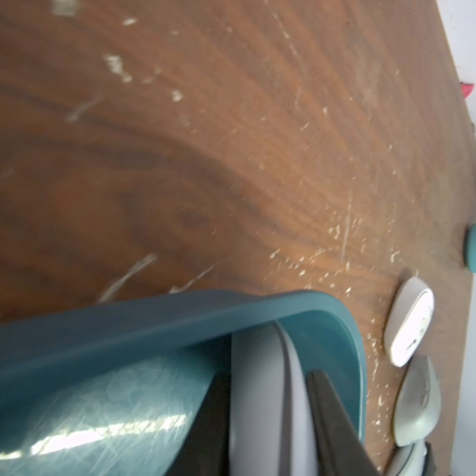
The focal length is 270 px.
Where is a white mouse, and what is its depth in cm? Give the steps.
Position in the image: (420, 400)
Edge pixels: (397, 398), (441, 407)
Span in pixels = √((441 − 397)² + (407 − 398)²) = 45 px
Actual span ≈ 5.3 cm
Distance = focal length × actual span / span in pixels = 270 × 5.3 / 45 = 31.8 cm
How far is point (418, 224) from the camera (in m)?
0.343
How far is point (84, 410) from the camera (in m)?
0.099
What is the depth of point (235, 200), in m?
0.143
